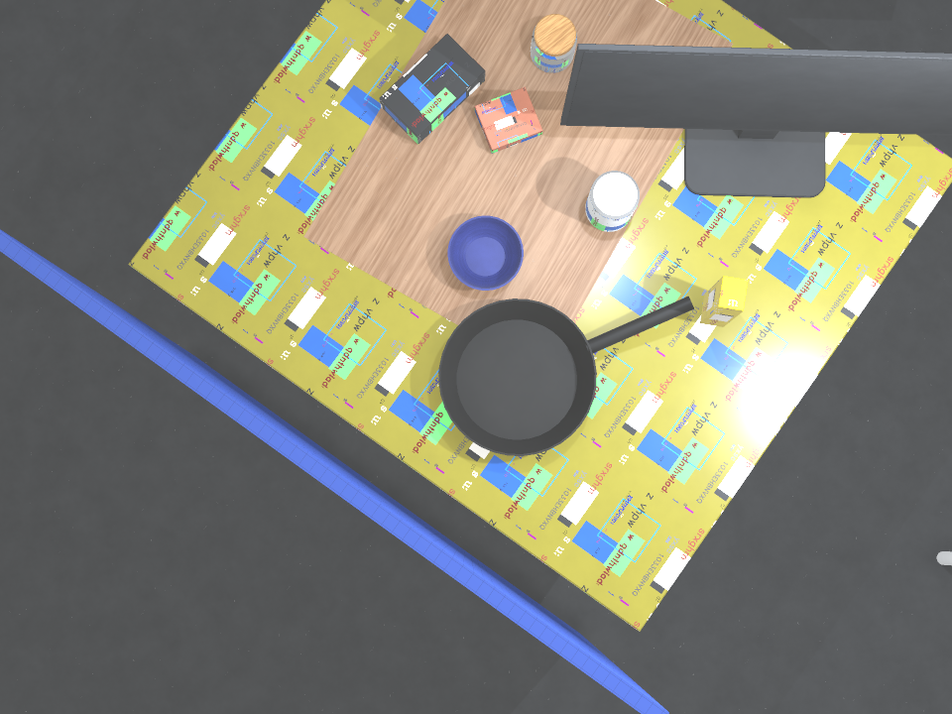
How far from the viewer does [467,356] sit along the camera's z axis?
8.109ft

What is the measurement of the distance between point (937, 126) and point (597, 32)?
545 millimetres

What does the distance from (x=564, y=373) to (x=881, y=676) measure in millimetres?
1255

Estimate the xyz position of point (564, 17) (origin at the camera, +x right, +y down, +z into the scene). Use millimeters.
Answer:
(135, -516, 2435)

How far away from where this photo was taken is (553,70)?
8.227 ft

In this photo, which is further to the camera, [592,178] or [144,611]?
[144,611]

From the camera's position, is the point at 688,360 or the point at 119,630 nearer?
the point at 688,360

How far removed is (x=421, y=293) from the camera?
2486 mm

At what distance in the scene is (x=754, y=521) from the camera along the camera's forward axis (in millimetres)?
3333

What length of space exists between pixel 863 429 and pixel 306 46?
4.927 feet

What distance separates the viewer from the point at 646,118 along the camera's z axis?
2.363 meters

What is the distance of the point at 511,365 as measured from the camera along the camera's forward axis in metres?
2.471

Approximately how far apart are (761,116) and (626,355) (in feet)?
1.372

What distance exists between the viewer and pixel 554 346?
247.4 cm

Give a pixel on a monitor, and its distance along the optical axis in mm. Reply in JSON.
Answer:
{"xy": [759, 106], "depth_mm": 2283}

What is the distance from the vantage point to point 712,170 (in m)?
2.500

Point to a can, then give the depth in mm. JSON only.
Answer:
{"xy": [612, 200], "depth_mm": 2392}

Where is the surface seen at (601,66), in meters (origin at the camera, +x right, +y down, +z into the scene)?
(0.165, -0.381, 2.109)
